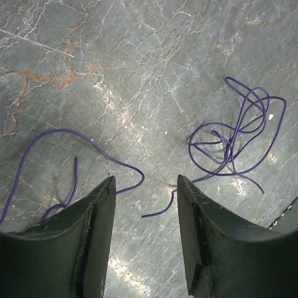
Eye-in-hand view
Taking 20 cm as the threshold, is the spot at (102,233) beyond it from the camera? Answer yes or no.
no
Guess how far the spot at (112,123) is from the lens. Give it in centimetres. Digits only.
18.0
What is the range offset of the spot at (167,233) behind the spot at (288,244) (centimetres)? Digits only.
20.0
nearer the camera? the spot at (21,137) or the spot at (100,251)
spot at (100,251)
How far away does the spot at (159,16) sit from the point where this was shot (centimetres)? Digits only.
17.4
